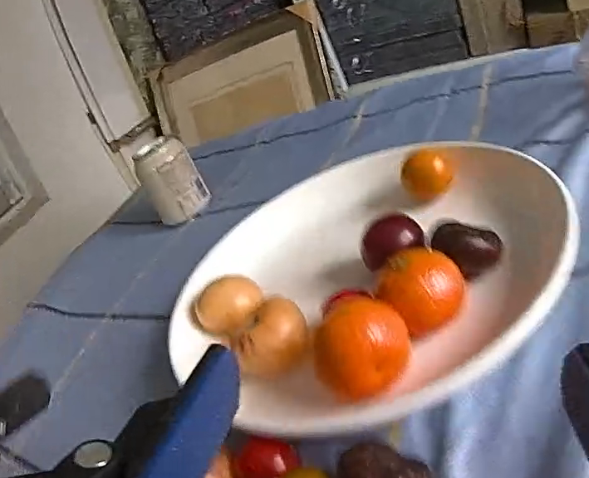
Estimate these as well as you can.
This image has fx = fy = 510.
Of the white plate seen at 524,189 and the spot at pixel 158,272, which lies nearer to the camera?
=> The white plate seen at 524,189
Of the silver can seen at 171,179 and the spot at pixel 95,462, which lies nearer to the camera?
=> The spot at pixel 95,462
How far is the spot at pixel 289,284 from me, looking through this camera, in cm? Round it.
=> 36 centimetres
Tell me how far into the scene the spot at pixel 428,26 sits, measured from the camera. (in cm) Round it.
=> 128 centimetres
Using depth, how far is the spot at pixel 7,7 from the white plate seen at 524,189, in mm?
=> 1596 millimetres
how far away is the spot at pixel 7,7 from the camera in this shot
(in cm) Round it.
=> 128 centimetres
